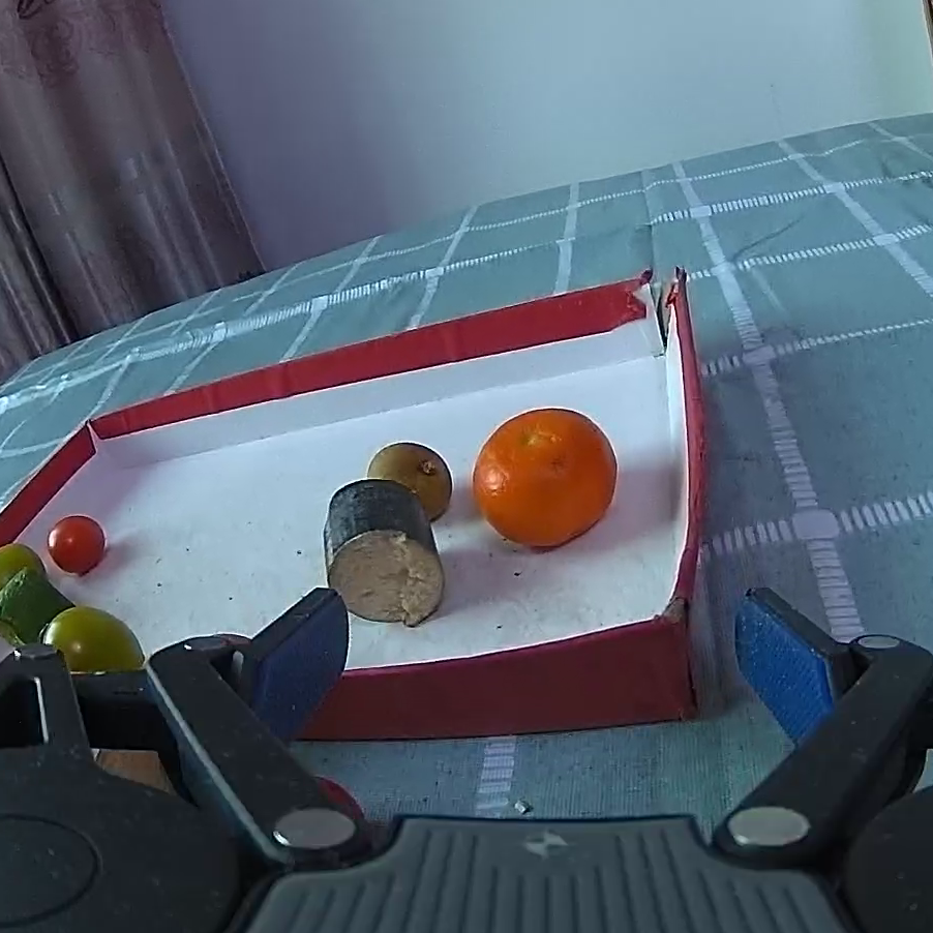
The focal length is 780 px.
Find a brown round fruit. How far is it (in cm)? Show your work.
Pixel: (416, 467)
Edge pixels: (380, 450), (450, 498)
Size in the image = √((450 − 380)² + (498 − 450)²) = 85 px
Actual size ≈ 3.0 cm
Distance from the camera = focal length × actual size ÷ size in the image = 780 × 3.0 ÷ 85 = 27.5 cm
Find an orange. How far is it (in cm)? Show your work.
Pixel: (542, 480)
Edge pixels: (480, 509), (610, 444)
Size in the image = √((610 − 480)² + (509 − 444)²) = 145 px
Actual size ≈ 4.4 cm
Distance from the camera = focal length × actual size ÷ size in the image = 780 × 4.4 ÷ 145 = 23.7 cm
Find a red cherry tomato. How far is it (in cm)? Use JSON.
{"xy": [77, 541], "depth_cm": 29.5}
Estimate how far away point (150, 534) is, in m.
0.31
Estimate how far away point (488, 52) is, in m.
1.07
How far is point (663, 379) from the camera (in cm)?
30.4
